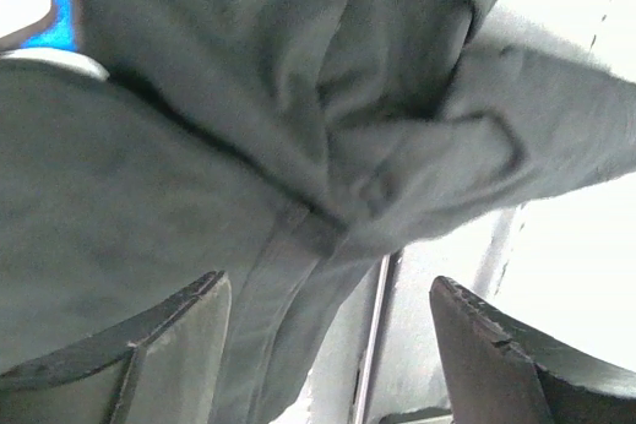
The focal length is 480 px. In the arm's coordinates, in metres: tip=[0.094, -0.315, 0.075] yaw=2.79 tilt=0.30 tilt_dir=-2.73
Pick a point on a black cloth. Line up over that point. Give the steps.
Black cloth: at (297, 257)
Where the gripper would land: (297, 178)
Offset right in the picture ≈ -0.002 m
Offset up in the picture ≈ -0.047 m
Picture right, in the arm's axes = (cos(yaw), sin(yaw)) = (cos(2.79), sin(2.79)) = (-0.939, 0.344)
Picture up, in the arm's axes = (-sin(yaw), cos(yaw)) = (-0.344, -0.939)
Move = offset right * picture right + offset up * picture up = -0.002 * (-0.939, 0.344) + (-0.047) * (-0.344, -0.939) = (0.018, 0.043) m
New position = tip + move = (0.094, -0.315) + (0.018, 0.043) = (0.112, -0.272) m
Distance to move = sqrt(0.018^2 + 0.043^2) = 0.047 m
Lined up already (within 0.02 m)? 0.047 >= 0.02, so no
